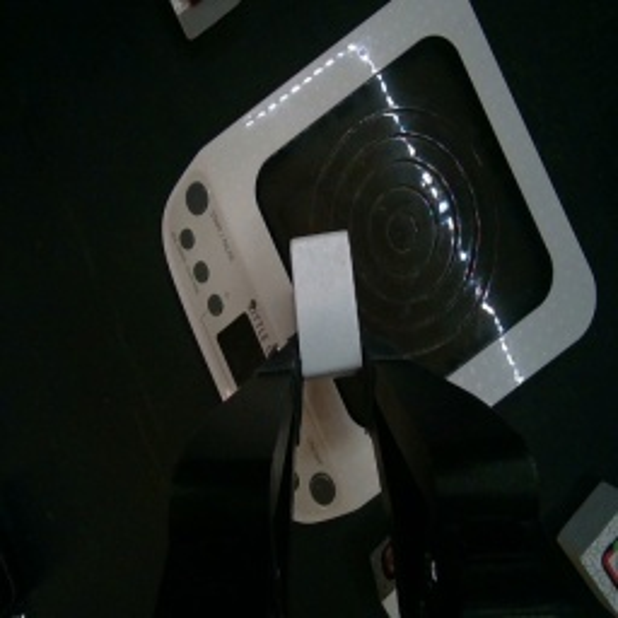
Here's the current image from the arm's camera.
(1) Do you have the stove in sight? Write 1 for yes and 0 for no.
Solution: 1
